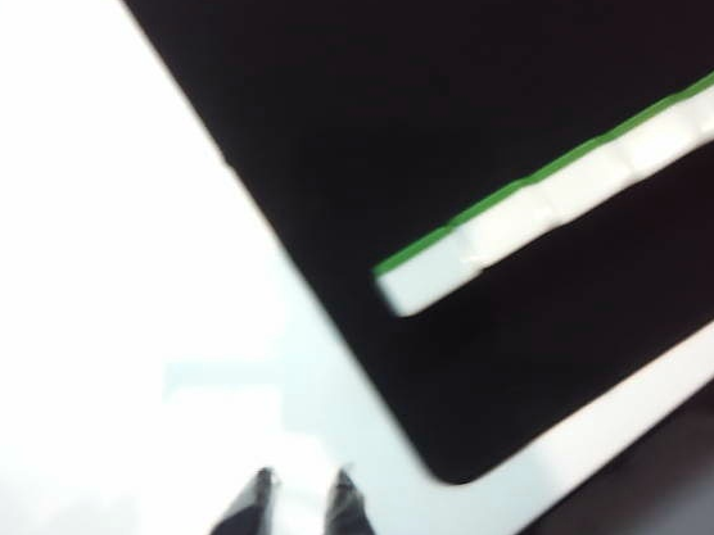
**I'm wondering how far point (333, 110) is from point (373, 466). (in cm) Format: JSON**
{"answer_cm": 15.8}

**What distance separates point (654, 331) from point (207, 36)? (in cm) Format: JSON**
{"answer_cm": 23.8}

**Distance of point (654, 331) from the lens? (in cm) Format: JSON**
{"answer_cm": 25.4}

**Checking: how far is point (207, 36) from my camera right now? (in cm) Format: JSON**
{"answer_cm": 26.6}

